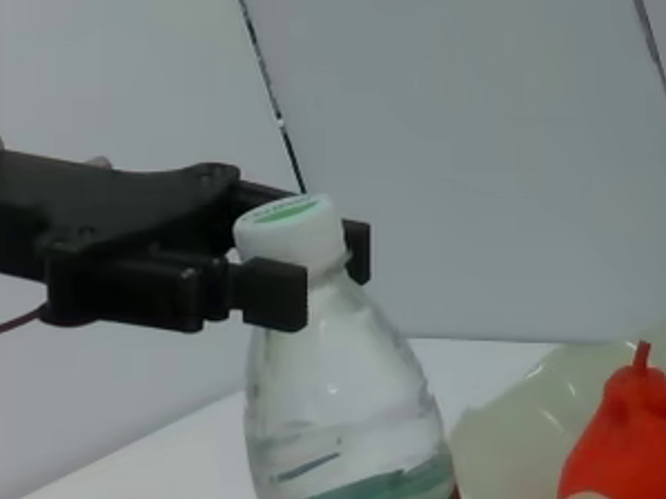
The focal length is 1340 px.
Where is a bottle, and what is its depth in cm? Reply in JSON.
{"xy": [350, 460], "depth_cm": 41.4}
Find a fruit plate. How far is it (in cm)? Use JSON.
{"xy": [513, 442], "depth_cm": 58.1}
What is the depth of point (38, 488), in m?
0.910
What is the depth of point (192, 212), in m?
0.432
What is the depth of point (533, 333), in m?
0.875
